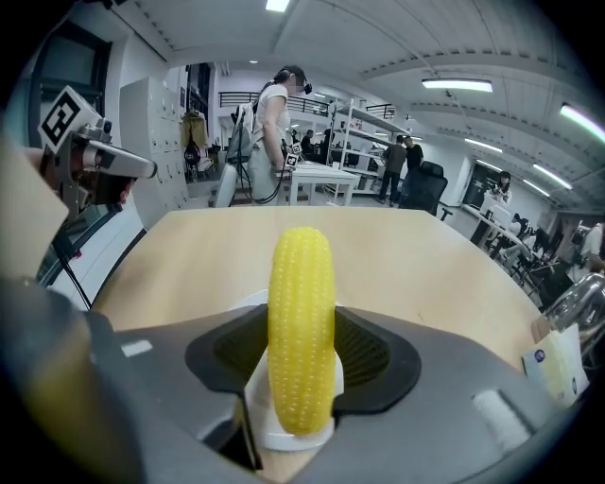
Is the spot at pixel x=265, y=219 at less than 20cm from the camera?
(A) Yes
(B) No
B
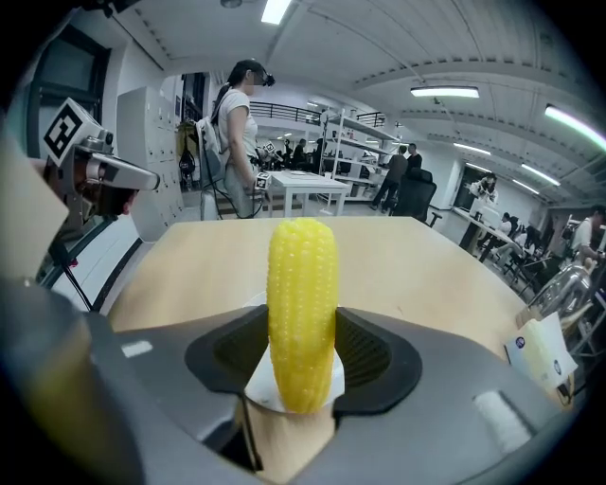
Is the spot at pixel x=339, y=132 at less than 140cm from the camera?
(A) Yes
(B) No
B
